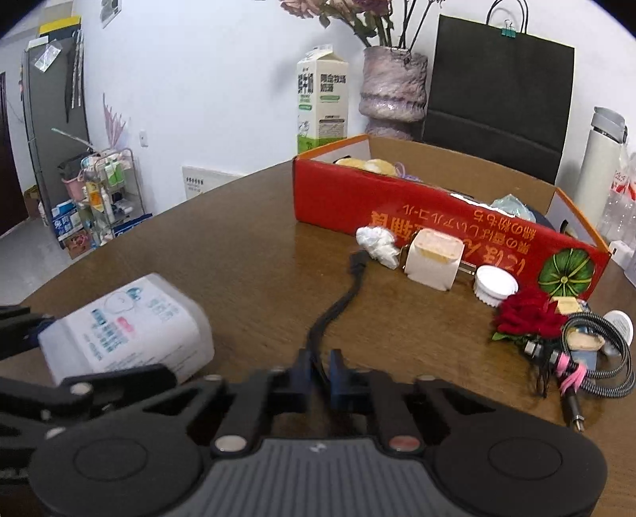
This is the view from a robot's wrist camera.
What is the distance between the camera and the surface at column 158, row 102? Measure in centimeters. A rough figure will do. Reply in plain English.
In this image, the depth of the surface at column 158, row 102 is roughly 97 centimeters.

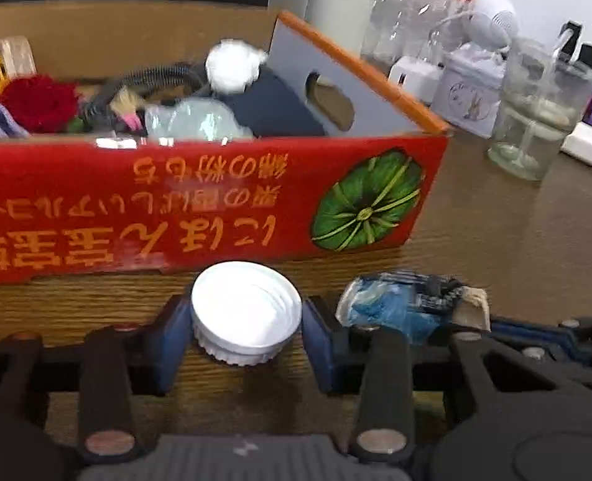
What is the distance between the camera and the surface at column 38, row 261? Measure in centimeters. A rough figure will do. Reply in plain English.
In this image, the depth of the surface at column 38, row 261 is roughly 16 centimeters.

